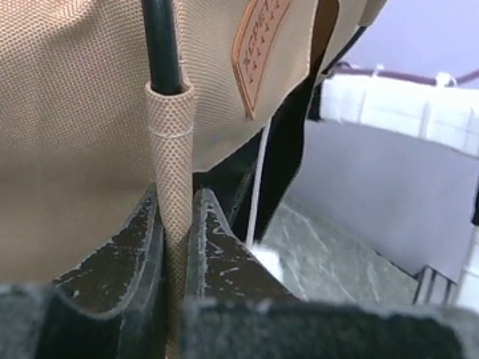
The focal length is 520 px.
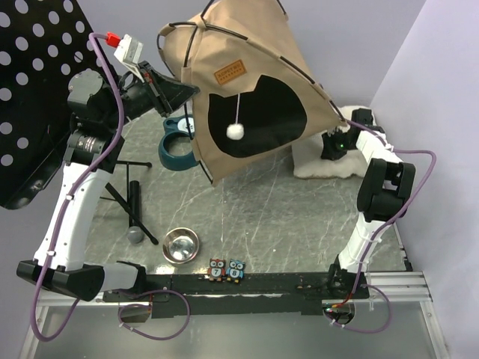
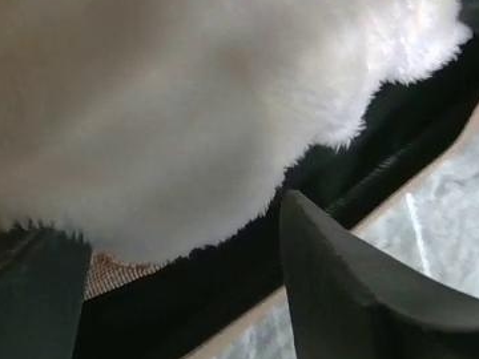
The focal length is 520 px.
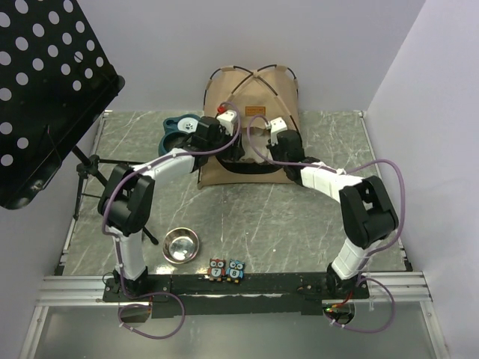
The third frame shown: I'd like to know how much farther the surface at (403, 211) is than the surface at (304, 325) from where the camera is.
7.5 in.
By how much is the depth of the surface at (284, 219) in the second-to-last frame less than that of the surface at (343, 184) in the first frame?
31.8 in.
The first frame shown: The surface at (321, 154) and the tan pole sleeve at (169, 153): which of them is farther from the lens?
The surface at (321, 154).
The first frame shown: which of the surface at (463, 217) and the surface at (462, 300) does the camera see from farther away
The surface at (463, 217).
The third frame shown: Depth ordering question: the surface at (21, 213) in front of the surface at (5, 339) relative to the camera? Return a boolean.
False
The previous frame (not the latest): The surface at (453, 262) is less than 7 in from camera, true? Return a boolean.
False
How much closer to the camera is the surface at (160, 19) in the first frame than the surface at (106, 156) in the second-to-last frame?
1.0 in.
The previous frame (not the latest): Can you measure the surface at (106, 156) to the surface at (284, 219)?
1.9 in.
